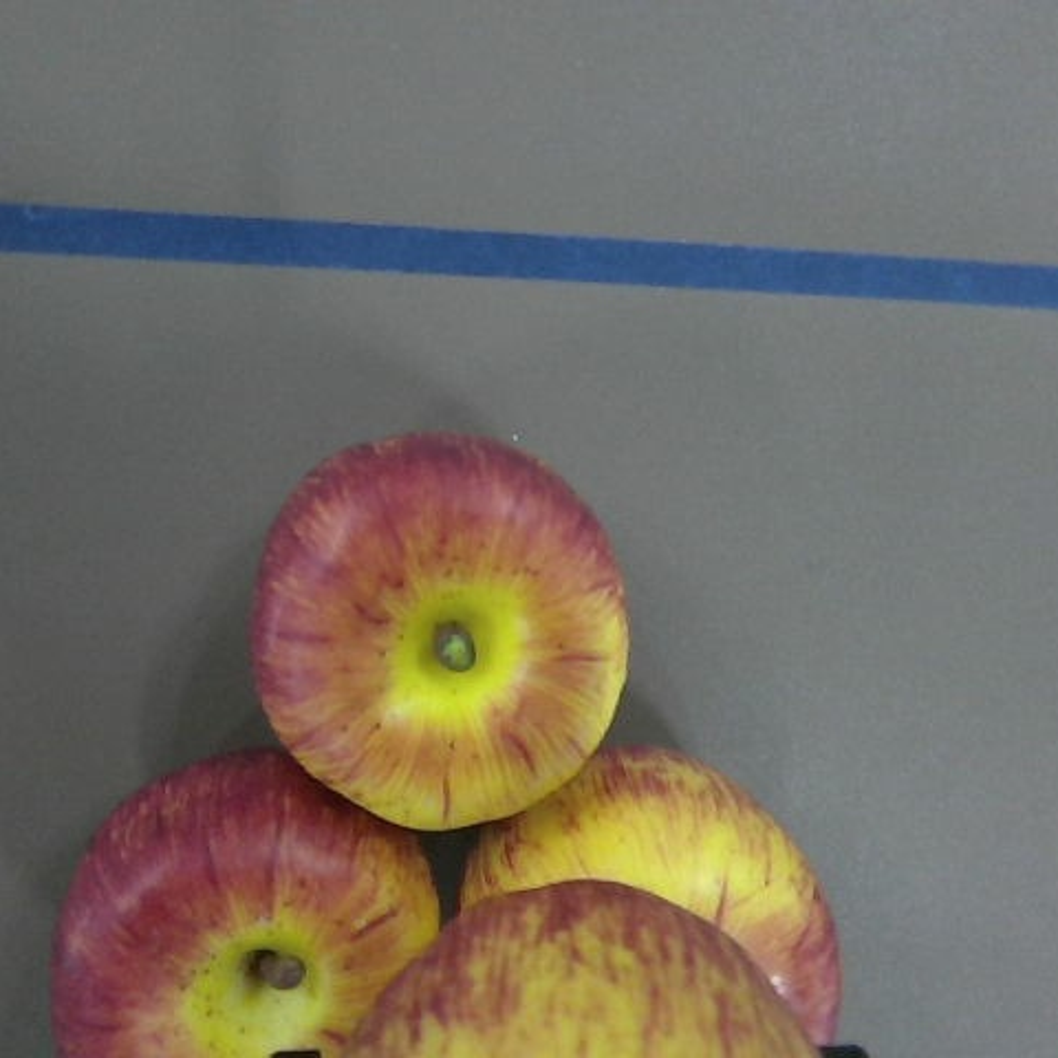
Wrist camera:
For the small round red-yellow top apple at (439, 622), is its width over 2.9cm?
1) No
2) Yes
2) Yes

